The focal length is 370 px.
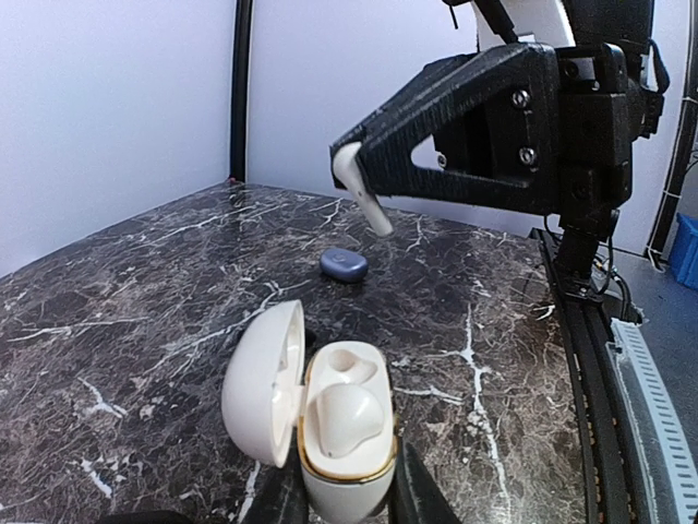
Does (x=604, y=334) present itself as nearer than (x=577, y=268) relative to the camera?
Yes

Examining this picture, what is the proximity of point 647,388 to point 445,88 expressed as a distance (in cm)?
38.3

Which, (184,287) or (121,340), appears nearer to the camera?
(121,340)

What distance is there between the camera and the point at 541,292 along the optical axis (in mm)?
471

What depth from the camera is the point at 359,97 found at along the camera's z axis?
2.491 feet

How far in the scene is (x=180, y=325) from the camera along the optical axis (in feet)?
1.151

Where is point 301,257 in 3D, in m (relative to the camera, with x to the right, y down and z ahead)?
(-0.053, -0.009, 0.515)

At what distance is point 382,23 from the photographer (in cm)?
67.4

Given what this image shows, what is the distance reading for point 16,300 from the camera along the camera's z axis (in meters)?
0.342

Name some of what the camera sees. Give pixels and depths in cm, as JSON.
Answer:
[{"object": "charging case", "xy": [340, 437], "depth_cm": 7.1}, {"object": "white earbud", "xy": [361, 197], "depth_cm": 11.3}]

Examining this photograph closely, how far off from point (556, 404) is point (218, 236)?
499 mm

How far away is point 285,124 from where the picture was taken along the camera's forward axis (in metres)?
0.852

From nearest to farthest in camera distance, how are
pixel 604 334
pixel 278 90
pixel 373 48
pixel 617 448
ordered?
1. pixel 617 448
2. pixel 604 334
3. pixel 373 48
4. pixel 278 90

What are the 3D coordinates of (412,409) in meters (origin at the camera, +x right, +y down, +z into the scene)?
(0.058, 0.116, 0.278)

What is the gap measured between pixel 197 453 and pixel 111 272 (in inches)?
12.28

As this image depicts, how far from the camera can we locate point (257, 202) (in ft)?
2.377

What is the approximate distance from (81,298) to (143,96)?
42.9 centimetres

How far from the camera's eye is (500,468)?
224mm
